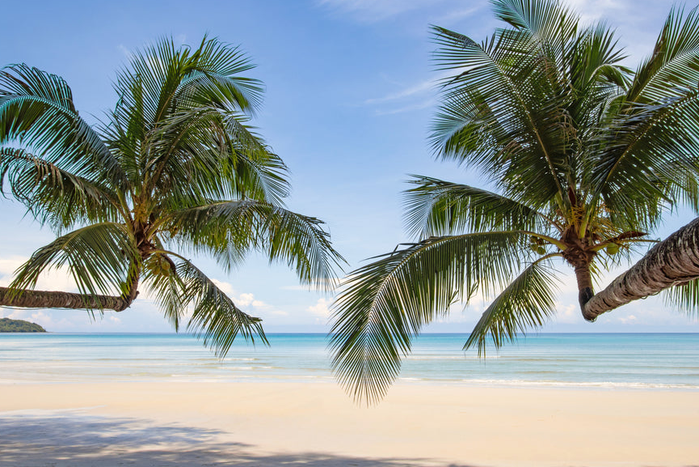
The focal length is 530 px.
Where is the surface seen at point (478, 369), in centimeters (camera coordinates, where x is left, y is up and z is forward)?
(-536, -563, 2198)

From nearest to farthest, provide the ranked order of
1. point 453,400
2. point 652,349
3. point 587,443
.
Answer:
point 587,443
point 453,400
point 652,349

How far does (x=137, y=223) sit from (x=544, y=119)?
433 cm

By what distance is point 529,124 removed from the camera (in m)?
4.76

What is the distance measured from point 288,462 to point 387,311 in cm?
299

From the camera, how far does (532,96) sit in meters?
4.79

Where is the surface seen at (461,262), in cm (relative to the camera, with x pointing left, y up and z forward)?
(-103, -27, 492)

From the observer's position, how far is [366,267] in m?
4.72

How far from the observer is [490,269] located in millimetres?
5156

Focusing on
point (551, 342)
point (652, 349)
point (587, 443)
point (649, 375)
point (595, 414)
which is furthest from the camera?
point (551, 342)

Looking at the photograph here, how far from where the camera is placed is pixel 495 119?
4.96 metres

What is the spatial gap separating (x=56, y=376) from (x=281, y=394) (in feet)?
33.8

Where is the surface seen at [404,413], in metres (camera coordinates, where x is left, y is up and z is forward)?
(-1.09, -3.55, 10.53)

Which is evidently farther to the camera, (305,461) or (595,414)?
(595,414)

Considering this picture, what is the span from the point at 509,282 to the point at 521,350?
31.3m

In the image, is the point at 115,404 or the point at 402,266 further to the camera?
the point at 115,404

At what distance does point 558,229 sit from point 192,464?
473 cm

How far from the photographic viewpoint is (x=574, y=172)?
4.91m

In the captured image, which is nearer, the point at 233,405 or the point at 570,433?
the point at 570,433

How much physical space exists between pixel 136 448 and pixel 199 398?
238 inches

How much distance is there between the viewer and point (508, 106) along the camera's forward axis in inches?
191

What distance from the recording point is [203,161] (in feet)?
19.2

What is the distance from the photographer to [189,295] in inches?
277
